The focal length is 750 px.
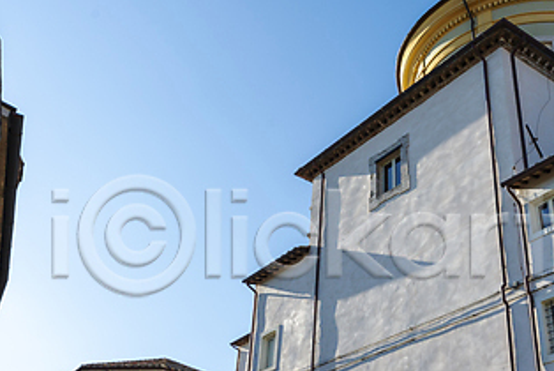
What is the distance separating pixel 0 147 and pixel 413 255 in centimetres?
742

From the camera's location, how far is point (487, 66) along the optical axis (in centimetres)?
1451

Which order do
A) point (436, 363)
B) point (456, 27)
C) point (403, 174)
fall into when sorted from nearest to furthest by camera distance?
point (436, 363)
point (403, 174)
point (456, 27)

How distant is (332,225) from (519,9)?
8.13 m

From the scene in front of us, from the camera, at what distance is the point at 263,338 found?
17421 mm

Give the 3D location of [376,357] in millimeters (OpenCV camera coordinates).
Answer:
(1861, 3206, 13708)

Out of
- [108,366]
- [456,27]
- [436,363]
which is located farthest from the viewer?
[108,366]

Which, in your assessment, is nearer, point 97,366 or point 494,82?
point 494,82

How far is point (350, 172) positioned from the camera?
17188mm

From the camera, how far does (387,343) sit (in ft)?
44.6

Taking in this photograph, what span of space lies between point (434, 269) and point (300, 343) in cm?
402

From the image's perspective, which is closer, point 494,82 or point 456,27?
point 494,82

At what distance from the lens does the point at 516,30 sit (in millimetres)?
14290

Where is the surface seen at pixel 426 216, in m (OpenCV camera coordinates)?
(2.85, 0.59, 14.18)

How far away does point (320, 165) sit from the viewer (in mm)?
18272

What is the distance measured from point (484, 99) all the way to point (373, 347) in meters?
5.12

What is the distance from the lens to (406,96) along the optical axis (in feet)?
52.8

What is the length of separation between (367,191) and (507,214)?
4.21 metres

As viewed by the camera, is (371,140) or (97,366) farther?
(97,366)

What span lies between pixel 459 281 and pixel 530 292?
1602 mm

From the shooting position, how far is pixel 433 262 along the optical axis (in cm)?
1343

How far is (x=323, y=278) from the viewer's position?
1629 centimetres

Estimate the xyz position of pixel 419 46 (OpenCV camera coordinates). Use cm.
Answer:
(410, -397, 2174)
